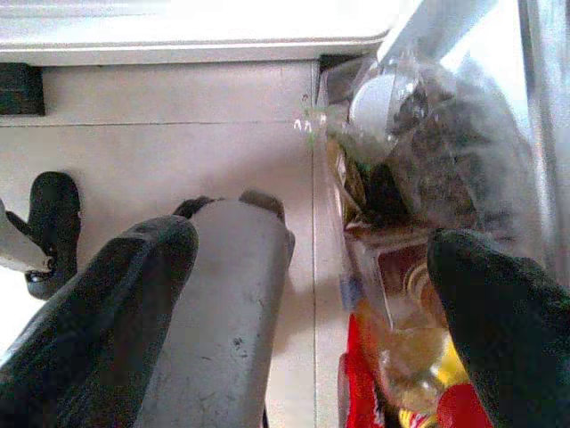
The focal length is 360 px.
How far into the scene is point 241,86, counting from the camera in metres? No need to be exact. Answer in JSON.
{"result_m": 0.57}

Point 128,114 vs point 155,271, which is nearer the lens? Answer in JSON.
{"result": "point 155,271"}

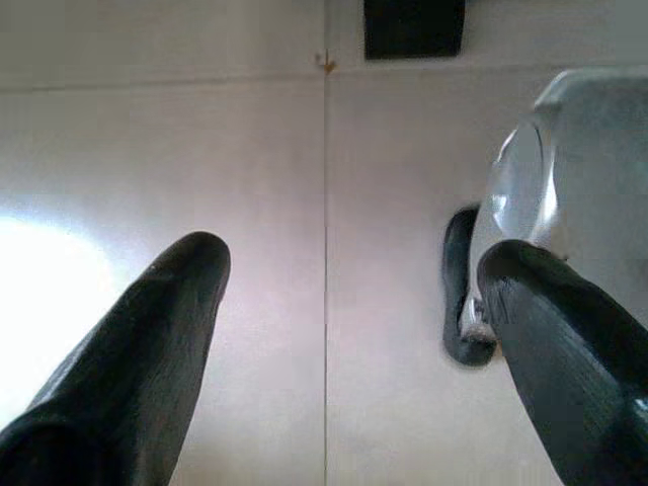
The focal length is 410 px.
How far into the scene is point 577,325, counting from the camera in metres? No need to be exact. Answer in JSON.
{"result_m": 0.07}

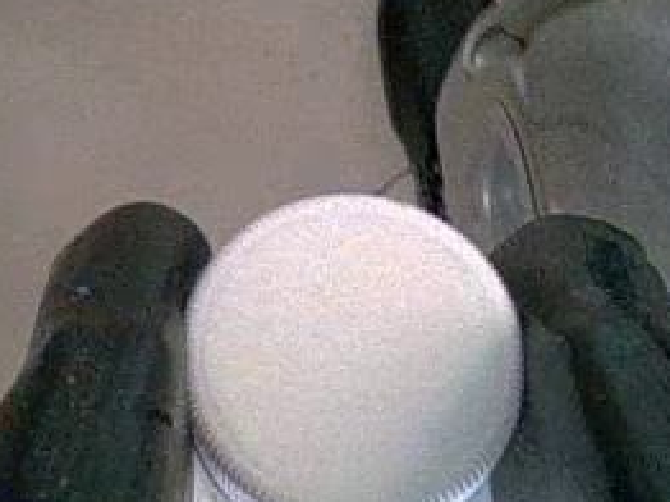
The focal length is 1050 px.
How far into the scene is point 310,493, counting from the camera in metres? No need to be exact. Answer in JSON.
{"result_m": 0.08}

